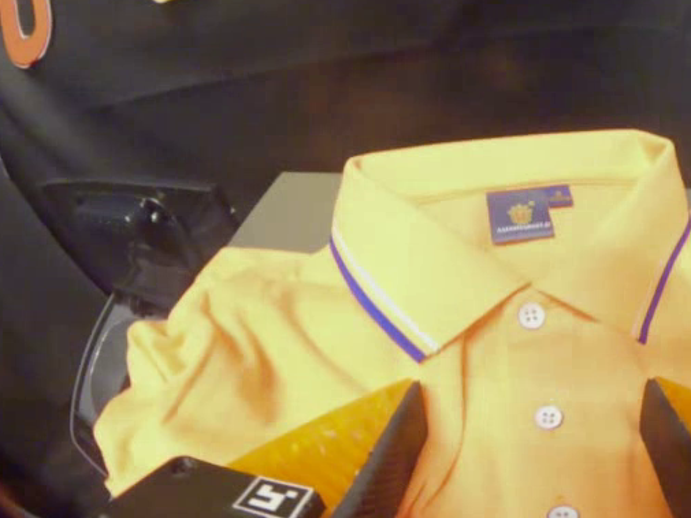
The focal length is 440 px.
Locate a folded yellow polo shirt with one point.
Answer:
(528, 362)

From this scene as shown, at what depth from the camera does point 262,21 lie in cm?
50.5

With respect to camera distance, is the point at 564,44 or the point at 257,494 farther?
the point at 564,44

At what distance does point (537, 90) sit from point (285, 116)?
0.368 m

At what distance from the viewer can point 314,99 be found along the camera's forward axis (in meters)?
0.593

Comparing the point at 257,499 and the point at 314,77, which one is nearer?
the point at 257,499

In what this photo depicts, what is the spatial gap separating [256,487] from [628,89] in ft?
1.924

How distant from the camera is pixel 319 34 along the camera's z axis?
1.652 ft

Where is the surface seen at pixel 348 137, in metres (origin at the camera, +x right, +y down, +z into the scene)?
(-0.004, -0.201, 0.635)

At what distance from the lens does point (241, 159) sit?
73.9cm

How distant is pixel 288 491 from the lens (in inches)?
3.48

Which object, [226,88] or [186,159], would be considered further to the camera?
[186,159]

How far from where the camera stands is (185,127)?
711 millimetres

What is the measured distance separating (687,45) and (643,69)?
0.070 meters

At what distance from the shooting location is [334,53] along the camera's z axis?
1.712 ft

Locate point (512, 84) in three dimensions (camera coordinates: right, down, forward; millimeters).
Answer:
(197, -256, 488)

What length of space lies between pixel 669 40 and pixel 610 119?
0.506 ft

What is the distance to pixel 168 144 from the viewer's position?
75.9cm
